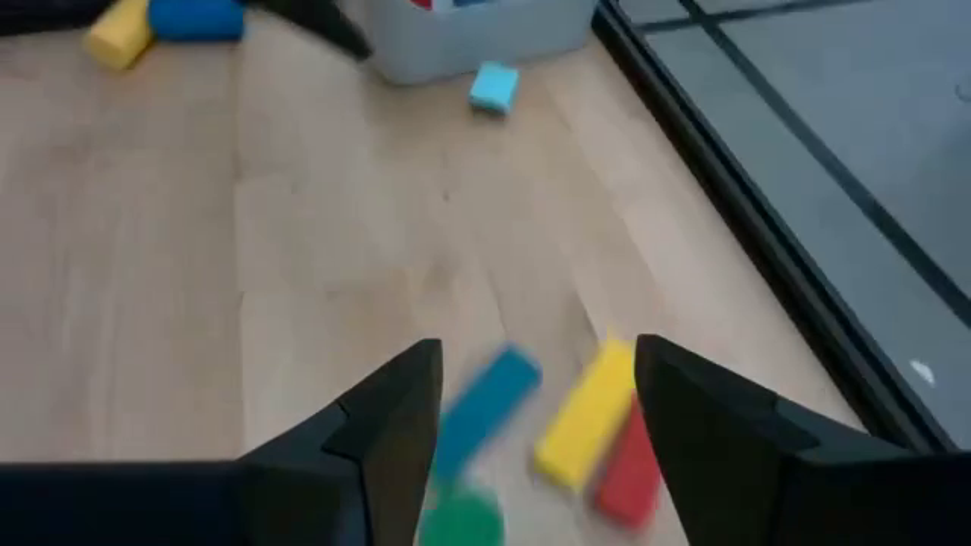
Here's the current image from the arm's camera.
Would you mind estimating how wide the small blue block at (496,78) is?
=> Just about 3.0 centimetres.
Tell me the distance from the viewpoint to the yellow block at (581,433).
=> It's roughly 22.6 centimetres from the lens.
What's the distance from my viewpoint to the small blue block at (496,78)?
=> Estimated at 36.6 centimetres.
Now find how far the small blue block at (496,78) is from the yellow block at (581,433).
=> Approximately 26.3 centimetres.
